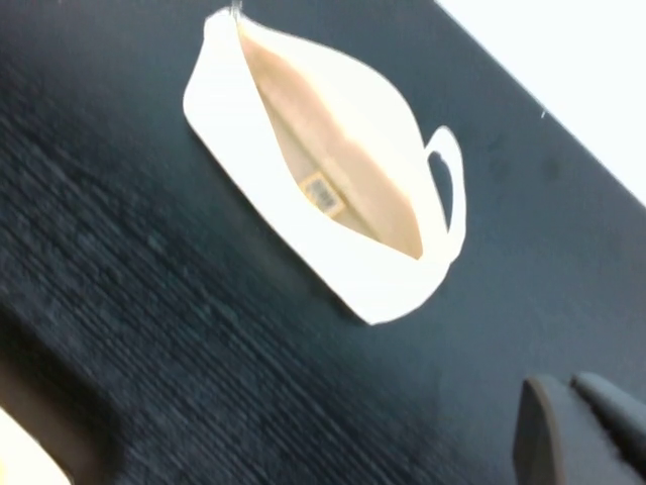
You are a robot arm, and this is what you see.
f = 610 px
[request] Which is closer to where the photo was taken from, point [395, 467] or point [571, 157]?
[reply] point [395, 467]
[request] Which is closer to where the photo was taken from, point [296, 276] or point [374, 82]?
[reply] point [374, 82]
[request] What distance is the eraser located at [321, 193] from the camera at, in meters?
[reply] Roughly 0.420m.
[request] Point [272, 261] is how far from the camera, in meters?
[reply] Point [272, 261] sits about 0.425m away.
[request] dist the eraser located at [321, 193] to point [272, 261], in meters?
[reply] The distance is about 0.058m.
[request] Estimate the distance from the camera to point [126, 429]. Report lengths in meters.
[reply] About 0.380m from the camera.
